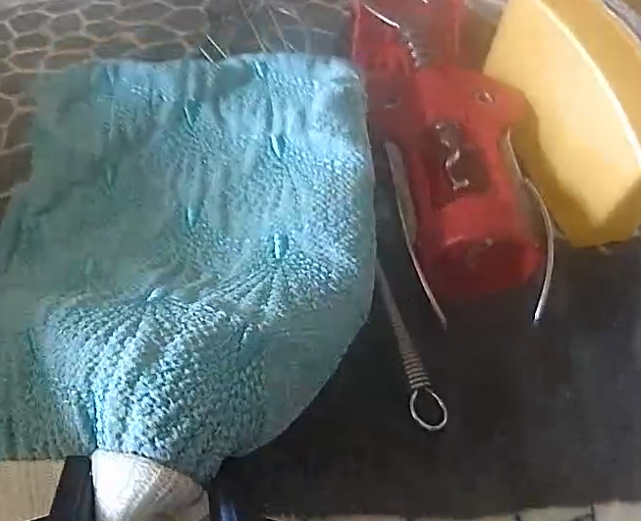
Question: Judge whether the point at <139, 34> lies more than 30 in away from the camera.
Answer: Nope.

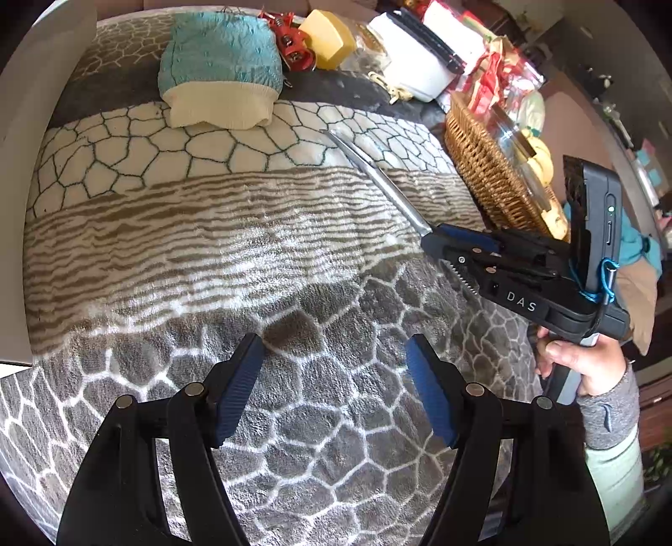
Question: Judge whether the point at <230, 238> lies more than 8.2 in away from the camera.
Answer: Nope.

